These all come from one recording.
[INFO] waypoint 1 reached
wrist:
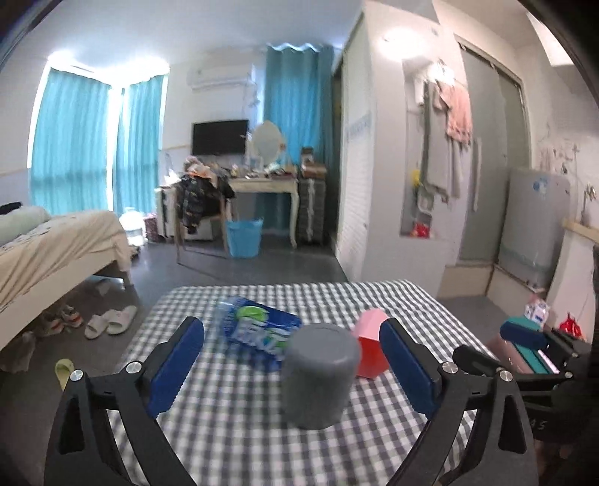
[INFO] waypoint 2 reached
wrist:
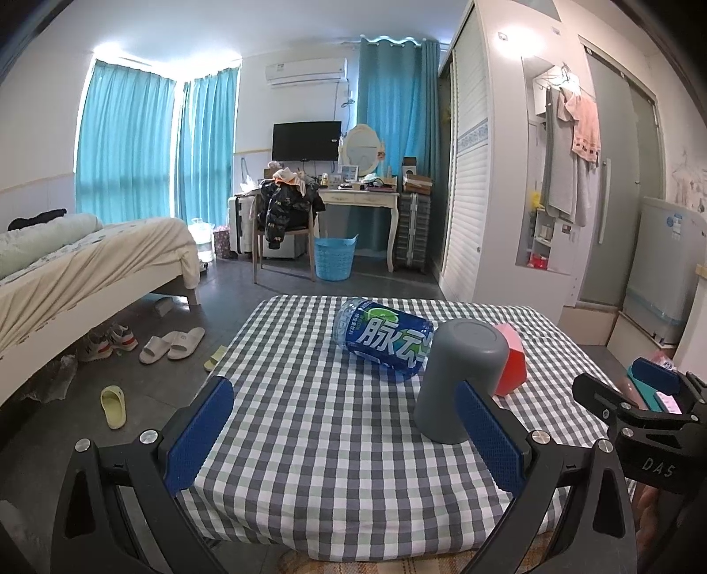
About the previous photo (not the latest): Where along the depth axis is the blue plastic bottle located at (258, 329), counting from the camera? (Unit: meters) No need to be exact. 0.3
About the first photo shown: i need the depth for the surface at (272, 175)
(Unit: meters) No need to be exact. 2.2
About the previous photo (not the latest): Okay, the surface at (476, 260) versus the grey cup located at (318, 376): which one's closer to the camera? grey cup located at (318, 376)
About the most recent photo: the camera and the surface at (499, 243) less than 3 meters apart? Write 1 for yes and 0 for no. 1
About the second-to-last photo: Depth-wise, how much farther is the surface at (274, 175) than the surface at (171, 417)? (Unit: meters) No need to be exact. 2.1
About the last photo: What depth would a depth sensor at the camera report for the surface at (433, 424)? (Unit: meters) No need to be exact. 0.2
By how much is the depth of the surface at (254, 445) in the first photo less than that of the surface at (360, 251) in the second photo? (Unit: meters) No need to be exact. 2.6
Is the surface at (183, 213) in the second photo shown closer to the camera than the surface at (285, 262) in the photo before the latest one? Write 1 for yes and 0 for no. 0
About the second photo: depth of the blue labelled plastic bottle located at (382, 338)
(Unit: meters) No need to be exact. 0.3
